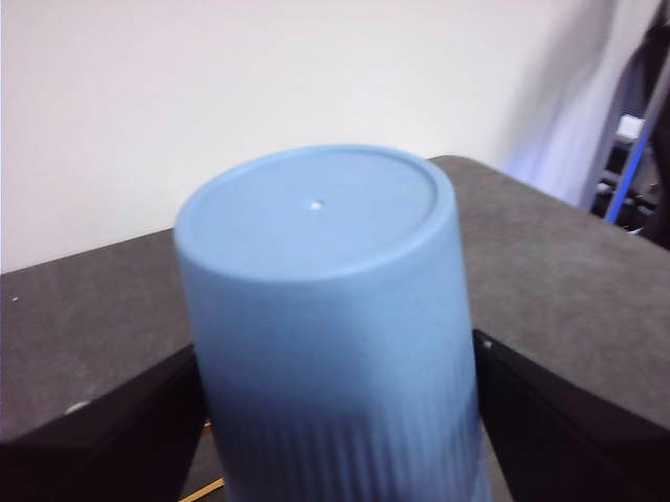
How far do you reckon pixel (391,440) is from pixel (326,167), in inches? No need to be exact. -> 2
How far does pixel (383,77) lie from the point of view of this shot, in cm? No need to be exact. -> 75
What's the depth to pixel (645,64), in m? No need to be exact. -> 1.11
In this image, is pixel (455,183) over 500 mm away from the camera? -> Yes.
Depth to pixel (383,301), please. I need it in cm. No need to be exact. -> 8
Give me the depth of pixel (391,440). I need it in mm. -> 91
